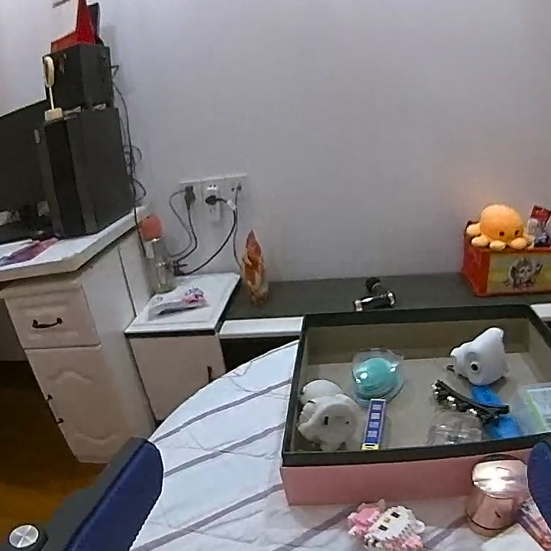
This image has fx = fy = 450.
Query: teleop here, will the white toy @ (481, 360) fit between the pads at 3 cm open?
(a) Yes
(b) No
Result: b
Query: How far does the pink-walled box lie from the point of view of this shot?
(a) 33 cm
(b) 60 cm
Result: a
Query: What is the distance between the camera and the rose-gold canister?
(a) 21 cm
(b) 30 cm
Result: b
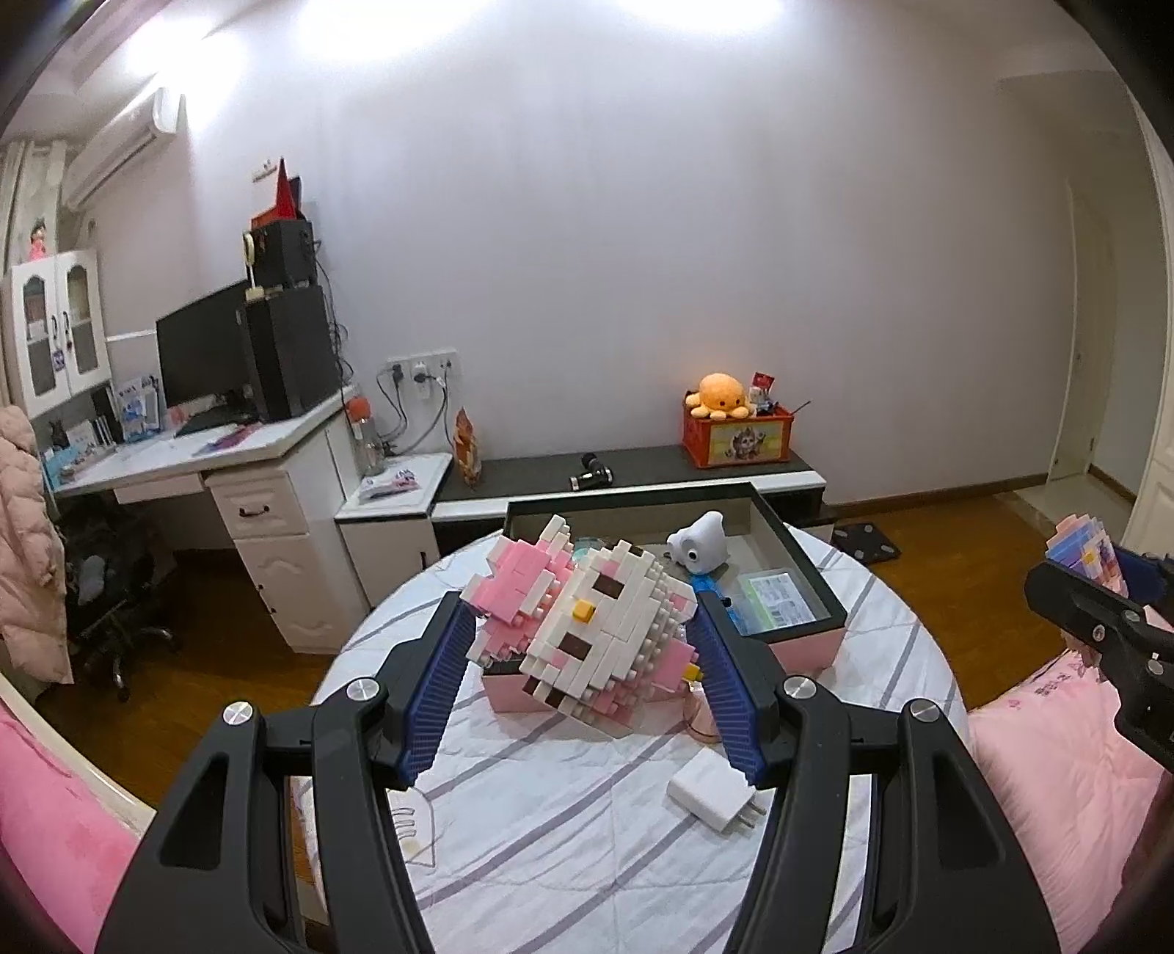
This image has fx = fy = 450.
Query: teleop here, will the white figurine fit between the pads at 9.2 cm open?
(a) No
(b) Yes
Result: b
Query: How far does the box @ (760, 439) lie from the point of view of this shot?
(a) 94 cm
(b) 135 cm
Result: b
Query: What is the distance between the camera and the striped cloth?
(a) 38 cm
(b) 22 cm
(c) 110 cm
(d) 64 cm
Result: b
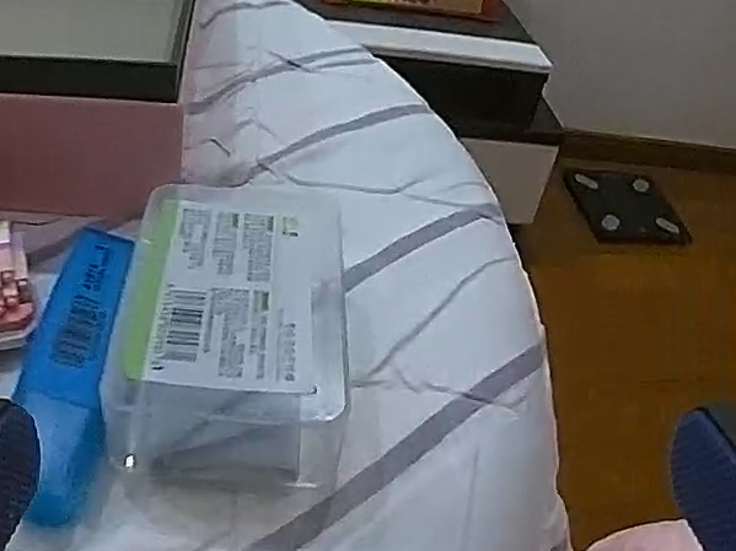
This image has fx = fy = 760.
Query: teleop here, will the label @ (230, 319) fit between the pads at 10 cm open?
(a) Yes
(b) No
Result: a
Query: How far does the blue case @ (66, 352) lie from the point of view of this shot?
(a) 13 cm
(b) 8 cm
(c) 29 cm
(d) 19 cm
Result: d
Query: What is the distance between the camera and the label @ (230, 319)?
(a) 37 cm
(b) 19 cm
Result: b
